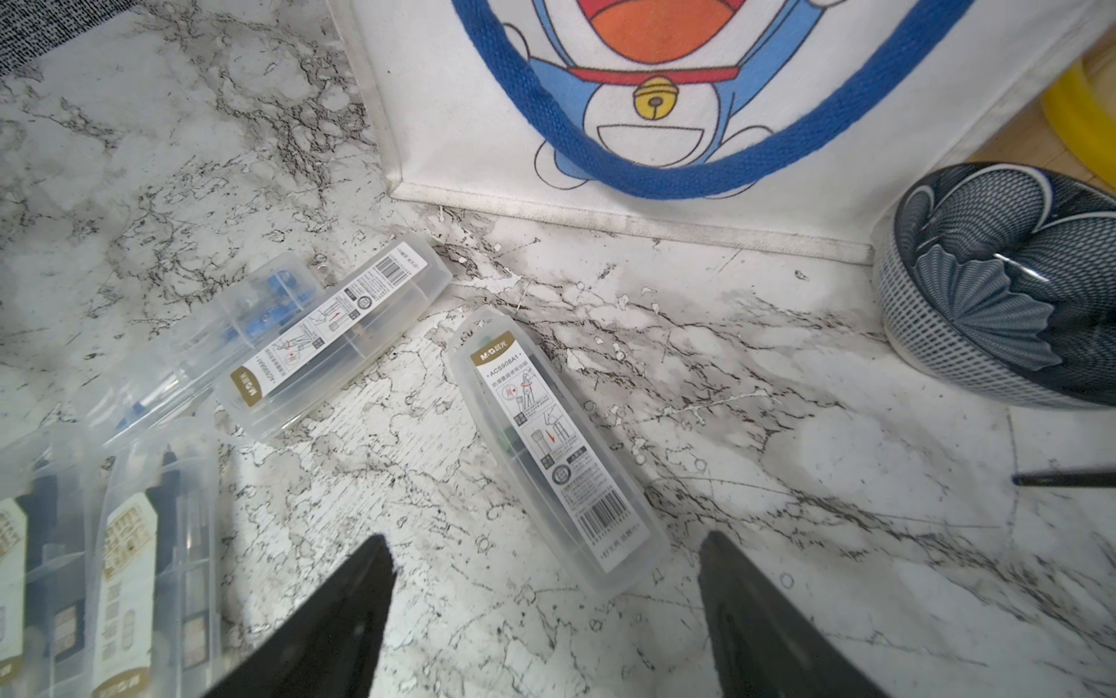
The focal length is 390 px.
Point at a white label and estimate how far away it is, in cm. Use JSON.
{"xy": [594, 502], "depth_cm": 16.9}
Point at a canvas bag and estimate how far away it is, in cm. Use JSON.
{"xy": [722, 122], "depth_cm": 18.1}
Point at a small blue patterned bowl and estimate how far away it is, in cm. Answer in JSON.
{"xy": [997, 257], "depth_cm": 20.3}
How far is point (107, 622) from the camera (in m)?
0.16
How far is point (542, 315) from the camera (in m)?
0.23
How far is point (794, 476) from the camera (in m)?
0.19
